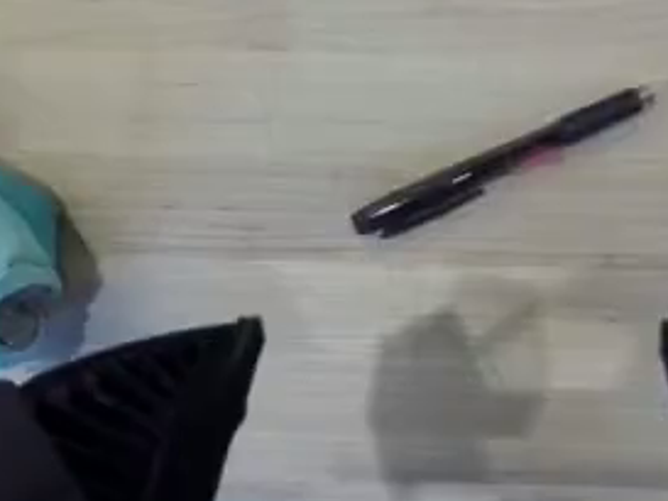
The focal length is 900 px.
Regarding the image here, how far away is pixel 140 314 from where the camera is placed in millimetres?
398

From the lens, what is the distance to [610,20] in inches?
14.35

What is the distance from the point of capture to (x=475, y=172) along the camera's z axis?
363 millimetres

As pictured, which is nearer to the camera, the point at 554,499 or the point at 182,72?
the point at 554,499

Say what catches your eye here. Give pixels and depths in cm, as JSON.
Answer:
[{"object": "pen", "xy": [505, 157], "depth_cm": 36.1}]

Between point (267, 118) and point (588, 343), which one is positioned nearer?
point (588, 343)

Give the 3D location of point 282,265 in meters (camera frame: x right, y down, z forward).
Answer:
(-0.021, 0.006, 0.386)

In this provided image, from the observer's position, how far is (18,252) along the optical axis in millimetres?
360

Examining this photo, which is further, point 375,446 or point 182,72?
point 182,72

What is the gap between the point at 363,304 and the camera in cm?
37.7

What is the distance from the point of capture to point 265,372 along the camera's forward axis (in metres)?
0.383

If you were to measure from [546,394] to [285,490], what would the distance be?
11.6cm

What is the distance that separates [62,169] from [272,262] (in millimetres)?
103

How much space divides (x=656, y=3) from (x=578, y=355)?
15.1 cm

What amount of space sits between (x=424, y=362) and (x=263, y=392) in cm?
6.9

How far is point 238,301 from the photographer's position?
1.275 feet

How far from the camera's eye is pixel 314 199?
385mm

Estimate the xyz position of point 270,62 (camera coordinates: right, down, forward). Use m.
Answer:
(-0.027, -0.082, 0.395)
